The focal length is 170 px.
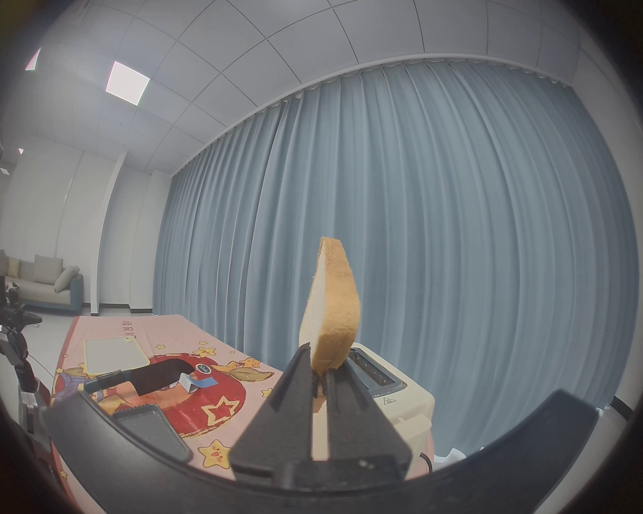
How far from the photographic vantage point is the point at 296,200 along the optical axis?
1.161 metres

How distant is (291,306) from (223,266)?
0.773 metres

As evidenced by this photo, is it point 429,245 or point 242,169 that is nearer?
point 429,245

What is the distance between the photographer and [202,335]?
60.0 cm

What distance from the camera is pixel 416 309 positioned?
2.429 ft

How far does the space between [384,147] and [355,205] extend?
44.4 cm

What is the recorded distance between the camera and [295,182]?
1.173 m

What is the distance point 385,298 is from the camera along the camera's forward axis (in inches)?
32.85

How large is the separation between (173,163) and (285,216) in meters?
3.233

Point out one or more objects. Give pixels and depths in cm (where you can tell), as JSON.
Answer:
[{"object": "bread", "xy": [331, 309]}, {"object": "toaster", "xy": [391, 395], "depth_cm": 16.1}]

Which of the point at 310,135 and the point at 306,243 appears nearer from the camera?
the point at 306,243

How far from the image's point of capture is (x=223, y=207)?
1.534m

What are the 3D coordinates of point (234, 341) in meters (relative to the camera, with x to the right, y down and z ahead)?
(-0.691, 0.676, 1.211)

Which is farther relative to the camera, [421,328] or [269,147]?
[269,147]

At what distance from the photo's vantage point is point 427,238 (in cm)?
78.0

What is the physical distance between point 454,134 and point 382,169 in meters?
0.490

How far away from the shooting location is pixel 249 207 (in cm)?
133.2

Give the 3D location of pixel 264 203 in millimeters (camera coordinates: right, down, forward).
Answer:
(-427, -398, 1225)
